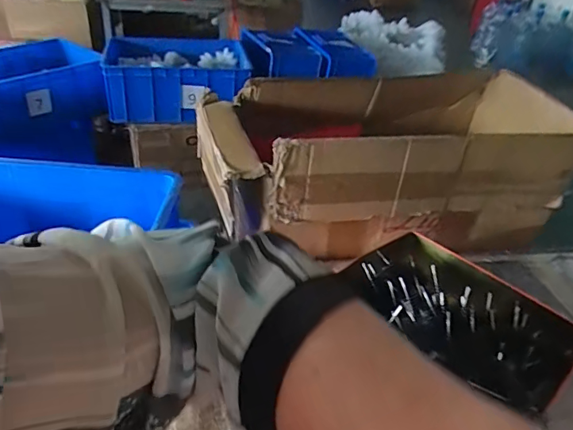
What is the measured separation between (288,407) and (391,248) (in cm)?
54.8

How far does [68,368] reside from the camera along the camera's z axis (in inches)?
6.64

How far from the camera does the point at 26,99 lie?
1.800 meters

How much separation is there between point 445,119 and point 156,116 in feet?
4.837

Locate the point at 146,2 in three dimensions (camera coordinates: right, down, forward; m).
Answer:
(-0.611, -0.927, 1.969)

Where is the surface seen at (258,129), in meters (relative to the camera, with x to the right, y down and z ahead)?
(-0.046, -0.138, 0.744)

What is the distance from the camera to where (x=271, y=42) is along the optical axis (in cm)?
217.8

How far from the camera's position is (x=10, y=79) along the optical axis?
1753mm

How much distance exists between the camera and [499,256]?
0.763 meters

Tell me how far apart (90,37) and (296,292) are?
102.27 inches

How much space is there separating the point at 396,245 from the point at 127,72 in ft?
5.065

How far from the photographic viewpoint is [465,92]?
0.888 metres

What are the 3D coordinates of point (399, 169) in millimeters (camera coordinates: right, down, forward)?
(150, -61, 624)

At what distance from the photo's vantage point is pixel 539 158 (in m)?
0.669

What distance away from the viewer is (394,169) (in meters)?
0.623

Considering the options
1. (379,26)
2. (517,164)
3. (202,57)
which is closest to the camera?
(517,164)

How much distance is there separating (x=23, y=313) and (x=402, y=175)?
1.762 feet

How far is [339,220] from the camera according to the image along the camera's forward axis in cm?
65.6

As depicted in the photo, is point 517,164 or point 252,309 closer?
point 252,309

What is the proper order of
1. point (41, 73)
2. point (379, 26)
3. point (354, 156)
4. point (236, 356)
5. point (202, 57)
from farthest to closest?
point (379, 26), point (202, 57), point (41, 73), point (354, 156), point (236, 356)

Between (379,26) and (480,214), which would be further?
(379,26)

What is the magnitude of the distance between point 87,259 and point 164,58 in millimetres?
2051

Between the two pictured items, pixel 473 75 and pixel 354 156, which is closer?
pixel 354 156
